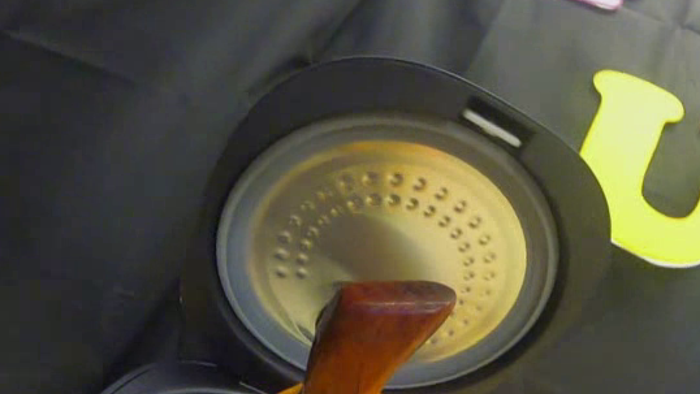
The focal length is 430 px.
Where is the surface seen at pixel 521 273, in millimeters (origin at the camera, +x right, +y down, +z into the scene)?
(101, 50, 230)

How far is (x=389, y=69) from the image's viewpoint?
19.4 centimetres

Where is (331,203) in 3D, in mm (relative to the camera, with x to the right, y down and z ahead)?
(-10, 4, 233)

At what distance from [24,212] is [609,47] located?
3.639 ft

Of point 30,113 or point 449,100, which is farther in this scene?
point 30,113

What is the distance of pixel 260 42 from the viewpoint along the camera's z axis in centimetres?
73.9

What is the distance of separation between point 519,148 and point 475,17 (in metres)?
0.710

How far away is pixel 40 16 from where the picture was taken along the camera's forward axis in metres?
0.483

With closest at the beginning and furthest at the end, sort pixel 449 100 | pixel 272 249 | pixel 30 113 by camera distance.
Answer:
pixel 449 100 → pixel 272 249 → pixel 30 113

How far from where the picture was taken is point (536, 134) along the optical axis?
197 mm

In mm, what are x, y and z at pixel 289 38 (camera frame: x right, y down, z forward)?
(-116, -356, 770)

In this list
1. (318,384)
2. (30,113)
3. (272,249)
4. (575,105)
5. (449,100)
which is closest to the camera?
(318,384)

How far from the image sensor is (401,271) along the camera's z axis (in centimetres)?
23.8

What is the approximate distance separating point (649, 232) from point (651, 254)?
1.60 inches

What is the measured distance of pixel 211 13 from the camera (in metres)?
0.663

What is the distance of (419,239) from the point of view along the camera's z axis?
0.234 metres

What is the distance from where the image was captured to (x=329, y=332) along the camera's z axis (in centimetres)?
9.5

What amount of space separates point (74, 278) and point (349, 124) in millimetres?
670

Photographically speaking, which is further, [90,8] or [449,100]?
[90,8]

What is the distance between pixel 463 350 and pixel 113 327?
2.339ft

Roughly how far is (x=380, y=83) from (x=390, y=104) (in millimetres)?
13

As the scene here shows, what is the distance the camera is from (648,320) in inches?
21.01

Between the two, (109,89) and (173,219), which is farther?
(173,219)
